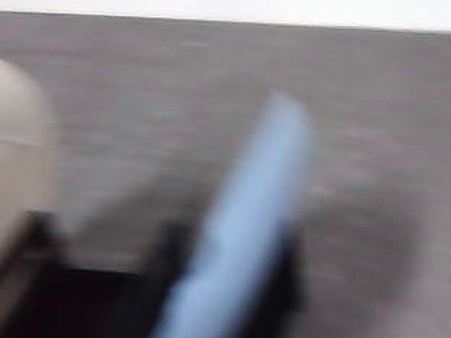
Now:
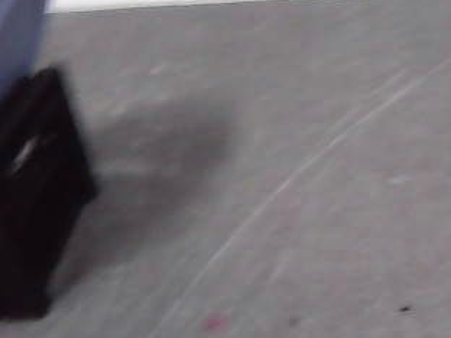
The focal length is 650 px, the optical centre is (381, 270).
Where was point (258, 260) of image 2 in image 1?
out of view
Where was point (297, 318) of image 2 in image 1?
out of view
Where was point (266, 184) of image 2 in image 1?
[450, 319]
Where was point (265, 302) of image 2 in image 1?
out of view
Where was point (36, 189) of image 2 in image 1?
out of view
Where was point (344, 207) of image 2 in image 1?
out of view
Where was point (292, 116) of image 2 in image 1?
out of view
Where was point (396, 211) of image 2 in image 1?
out of view
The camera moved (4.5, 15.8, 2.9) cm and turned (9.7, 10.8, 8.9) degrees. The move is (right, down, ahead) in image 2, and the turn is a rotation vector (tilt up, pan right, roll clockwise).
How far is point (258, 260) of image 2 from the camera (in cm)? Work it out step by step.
In image 1: out of view, so can't triangulate
Depth ≈ 33.7 cm
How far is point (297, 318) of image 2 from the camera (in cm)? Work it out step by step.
In image 1: out of view, so can't triangulate
Depth ≈ 30.1 cm
